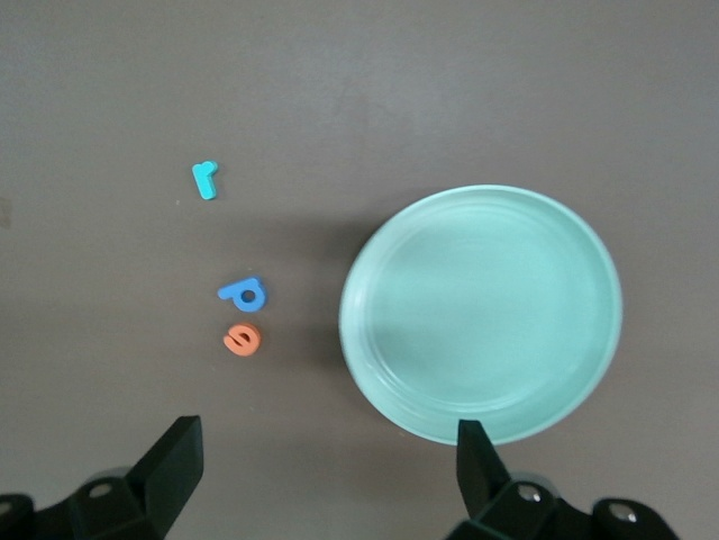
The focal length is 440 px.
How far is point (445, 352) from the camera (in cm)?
34.1
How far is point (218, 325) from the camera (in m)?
0.35
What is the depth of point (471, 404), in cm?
34.7
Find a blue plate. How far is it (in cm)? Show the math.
Pixel: (480, 309)
Opposite edges: (339, 315), (620, 315)
Span in the image = 620 − 339 = 281 px
Real span ≈ 19.9 cm
Distance from the camera = focal length × real span ÷ span in the image = 440 × 19.9 ÷ 281 = 31.2 cm
